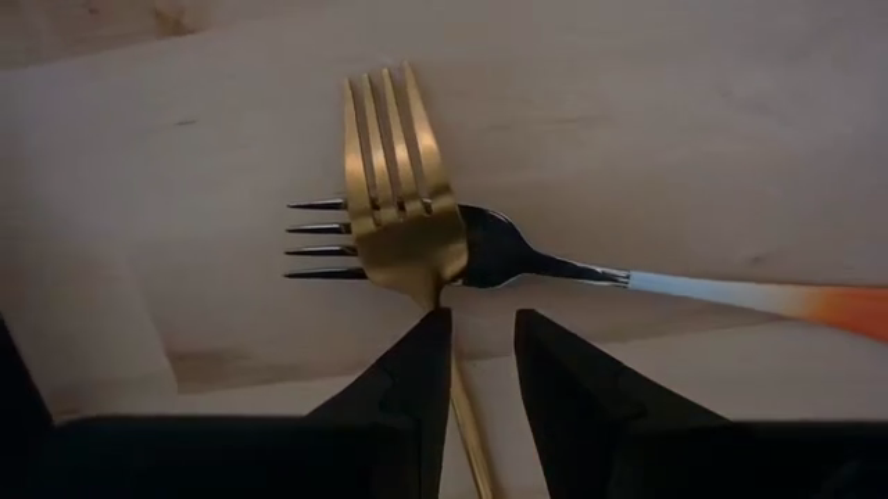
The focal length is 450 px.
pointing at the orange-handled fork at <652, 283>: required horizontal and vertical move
4.5 centimetres right; 0.7 centimetres up.
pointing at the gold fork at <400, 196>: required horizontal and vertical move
2.1 centimetres left; 3.3 centimetres up.
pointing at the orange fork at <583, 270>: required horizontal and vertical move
2.5 centimetres right; 1.1 centimetres up.
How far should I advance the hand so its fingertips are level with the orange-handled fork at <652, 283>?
1.3 centimetres.
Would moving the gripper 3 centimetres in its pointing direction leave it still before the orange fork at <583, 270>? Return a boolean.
False
